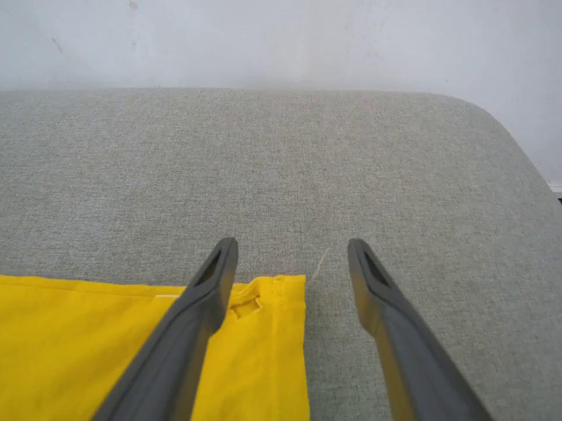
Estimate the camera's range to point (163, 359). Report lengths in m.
0.064 m
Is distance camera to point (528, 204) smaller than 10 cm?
No
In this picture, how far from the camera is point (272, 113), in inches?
11.3 in
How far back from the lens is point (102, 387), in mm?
141 mm
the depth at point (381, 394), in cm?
14.7 cm
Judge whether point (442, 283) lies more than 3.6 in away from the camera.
Yes
